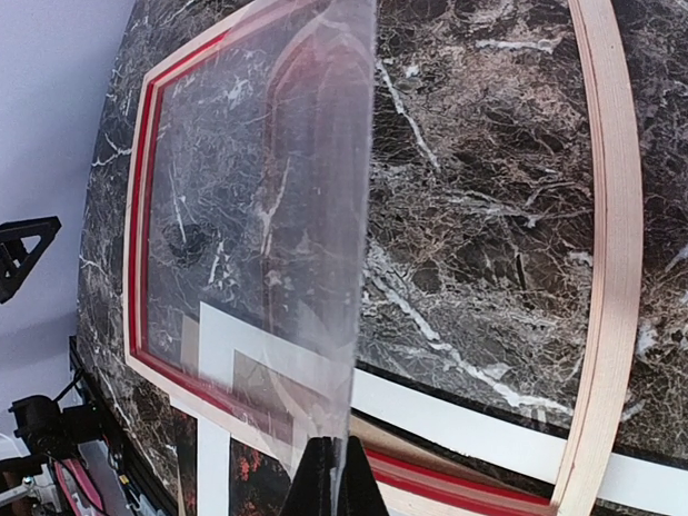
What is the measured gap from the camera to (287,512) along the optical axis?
0.061m

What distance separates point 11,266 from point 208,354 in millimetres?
218

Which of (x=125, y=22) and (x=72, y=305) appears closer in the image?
(x=125, y=22)

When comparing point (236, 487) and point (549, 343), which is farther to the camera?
point (236, 487)

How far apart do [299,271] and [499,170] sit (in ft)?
0.438

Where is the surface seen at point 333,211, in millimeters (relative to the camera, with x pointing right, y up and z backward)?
(-6, 27, -223)

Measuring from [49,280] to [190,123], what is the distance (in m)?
0.476

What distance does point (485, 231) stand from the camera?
0.578 ft

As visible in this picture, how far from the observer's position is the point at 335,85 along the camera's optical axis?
223mm

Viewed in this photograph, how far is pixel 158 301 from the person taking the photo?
1.174 ft

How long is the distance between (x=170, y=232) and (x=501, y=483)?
0.339 m

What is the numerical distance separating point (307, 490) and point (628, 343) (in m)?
0.141

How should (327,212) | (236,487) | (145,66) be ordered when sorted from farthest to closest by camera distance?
(145,66) → (236,487) → (327,212)

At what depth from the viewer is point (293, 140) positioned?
242 millimetres

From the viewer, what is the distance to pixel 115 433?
454 mm

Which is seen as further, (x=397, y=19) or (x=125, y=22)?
(x=125, y=22)

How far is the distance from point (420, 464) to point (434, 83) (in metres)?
0.210

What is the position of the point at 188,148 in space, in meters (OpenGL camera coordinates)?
(-0.144, 0.102, -0.325)

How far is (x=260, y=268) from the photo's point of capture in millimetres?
260

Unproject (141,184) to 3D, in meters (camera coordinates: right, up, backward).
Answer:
(-0.222, 0.082, -0.372)

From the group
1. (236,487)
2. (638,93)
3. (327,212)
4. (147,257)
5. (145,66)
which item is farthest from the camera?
(145,66)

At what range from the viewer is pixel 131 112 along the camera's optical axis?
0.427 meters

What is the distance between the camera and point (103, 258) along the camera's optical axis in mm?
472
